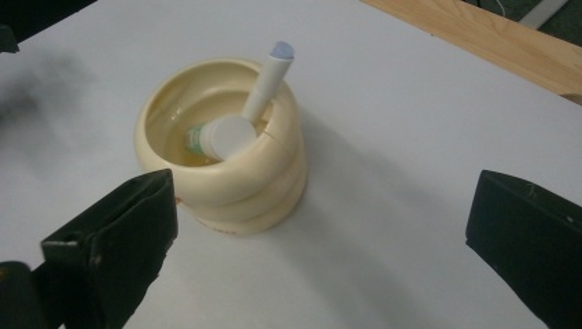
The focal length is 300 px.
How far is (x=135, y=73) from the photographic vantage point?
34.3 cm

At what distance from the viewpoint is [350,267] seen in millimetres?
218

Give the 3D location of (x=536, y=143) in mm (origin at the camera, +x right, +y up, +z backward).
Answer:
(205, 18, -247)

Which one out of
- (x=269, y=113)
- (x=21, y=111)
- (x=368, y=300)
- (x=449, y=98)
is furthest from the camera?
(x=21, y=111)

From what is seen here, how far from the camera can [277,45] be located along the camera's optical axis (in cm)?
14.6

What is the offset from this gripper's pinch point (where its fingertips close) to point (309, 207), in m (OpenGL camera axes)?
(0.007, -0.029, -0.130)

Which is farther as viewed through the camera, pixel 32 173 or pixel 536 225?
pixel 32 173

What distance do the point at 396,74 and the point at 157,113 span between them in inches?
8.96

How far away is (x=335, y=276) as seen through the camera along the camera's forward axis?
21.6cm

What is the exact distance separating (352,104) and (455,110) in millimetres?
93

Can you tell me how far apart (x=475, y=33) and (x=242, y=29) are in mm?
272

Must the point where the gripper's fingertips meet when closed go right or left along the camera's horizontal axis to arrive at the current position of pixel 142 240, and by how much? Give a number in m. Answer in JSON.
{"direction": "left", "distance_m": 0.044}

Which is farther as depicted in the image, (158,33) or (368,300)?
(158,33)

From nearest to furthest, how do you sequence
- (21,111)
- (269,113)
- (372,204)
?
(269,113)
(372,204)
(21,111)

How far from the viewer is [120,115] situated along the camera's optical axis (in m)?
0.31

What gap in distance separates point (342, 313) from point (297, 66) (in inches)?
9.38

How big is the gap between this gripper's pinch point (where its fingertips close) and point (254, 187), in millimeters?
63

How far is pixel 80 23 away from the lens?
401mm

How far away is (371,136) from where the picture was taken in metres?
0.27

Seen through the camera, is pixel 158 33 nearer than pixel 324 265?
No

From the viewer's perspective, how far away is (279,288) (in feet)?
0.71

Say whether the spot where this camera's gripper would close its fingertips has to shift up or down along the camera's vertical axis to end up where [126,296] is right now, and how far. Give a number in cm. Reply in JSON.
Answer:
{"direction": "down", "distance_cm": 2.3}

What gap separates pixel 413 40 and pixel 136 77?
1.019 feet

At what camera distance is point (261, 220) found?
212mm

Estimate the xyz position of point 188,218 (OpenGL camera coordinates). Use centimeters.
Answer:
(-8.5, -4.6, -25.0)

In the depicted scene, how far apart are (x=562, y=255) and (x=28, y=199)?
1.215ft

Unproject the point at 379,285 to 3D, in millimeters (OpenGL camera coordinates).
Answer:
(63, -86, -210)
